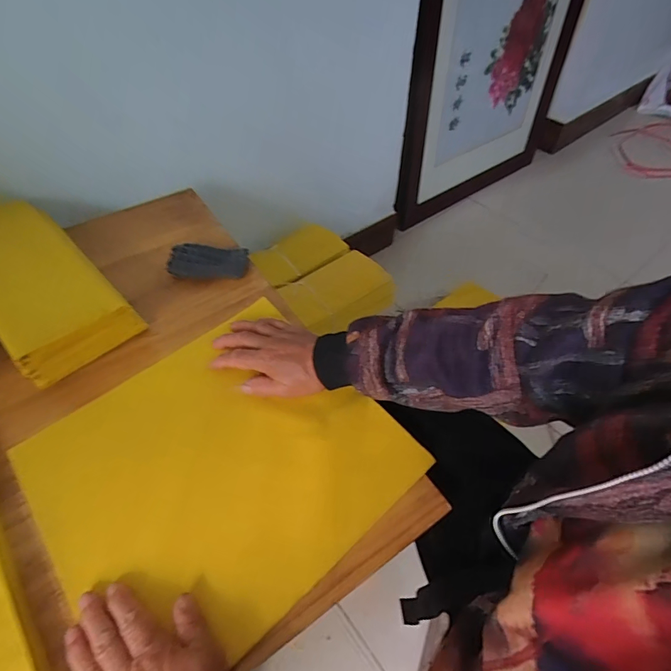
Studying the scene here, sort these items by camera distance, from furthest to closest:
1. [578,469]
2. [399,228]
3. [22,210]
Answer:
[399,228], [22,210], [578,469]

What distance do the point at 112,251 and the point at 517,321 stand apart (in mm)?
579

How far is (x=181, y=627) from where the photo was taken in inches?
12.02

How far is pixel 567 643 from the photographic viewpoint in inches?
8.12

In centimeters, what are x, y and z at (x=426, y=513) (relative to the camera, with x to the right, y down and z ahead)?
(8.5, 16.6, 37.4)

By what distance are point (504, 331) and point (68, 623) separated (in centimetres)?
42.7

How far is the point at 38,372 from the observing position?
17.15 inches

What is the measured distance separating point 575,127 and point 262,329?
1.826m

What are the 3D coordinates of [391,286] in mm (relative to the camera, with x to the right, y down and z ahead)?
(120, -104, 854)

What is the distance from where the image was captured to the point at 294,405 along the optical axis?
436 millimetres

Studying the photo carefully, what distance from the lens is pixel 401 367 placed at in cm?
38.3

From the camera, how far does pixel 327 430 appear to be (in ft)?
1.377

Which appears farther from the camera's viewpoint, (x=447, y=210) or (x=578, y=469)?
(x=447, y=210)

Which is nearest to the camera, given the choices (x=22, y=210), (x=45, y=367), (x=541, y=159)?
(x=45, y=367)

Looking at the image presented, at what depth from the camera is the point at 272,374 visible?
0.436m

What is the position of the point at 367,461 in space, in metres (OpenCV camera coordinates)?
(0.033, 0.127, 0.404)

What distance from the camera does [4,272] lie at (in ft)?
1.546

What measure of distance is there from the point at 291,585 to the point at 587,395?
0.279m

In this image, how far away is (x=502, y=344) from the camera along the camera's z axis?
1.096ft

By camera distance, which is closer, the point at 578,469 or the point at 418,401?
the point at 578,469

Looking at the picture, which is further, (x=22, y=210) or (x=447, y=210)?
(x=447, y=210)

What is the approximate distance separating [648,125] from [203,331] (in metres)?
2.234

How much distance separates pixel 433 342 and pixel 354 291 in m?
0.492
